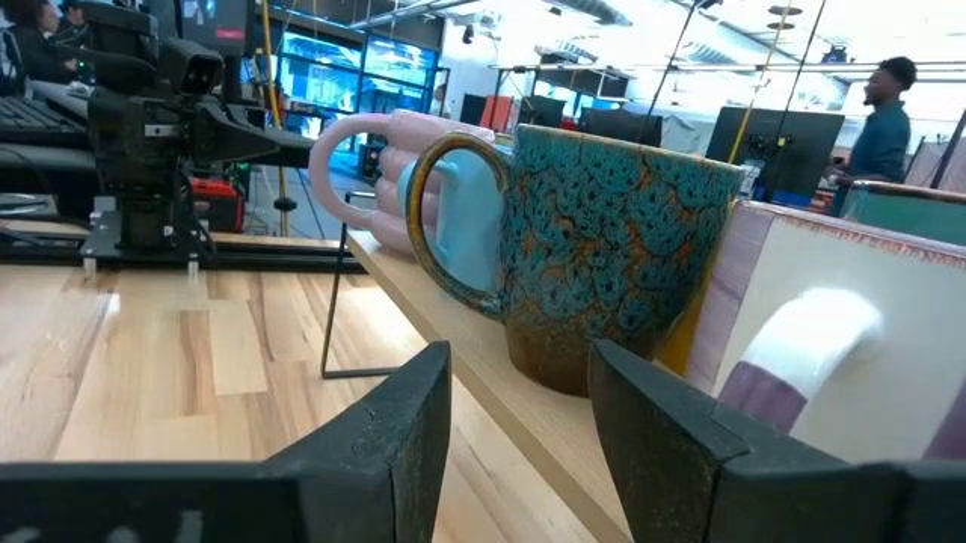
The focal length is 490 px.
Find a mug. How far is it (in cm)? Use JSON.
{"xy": [615, 204], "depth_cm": 19.1}
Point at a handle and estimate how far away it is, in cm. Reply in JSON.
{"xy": [480, 300], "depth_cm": 25.2}
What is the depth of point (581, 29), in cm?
429.9
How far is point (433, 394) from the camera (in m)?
0.083
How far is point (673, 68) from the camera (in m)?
4.144
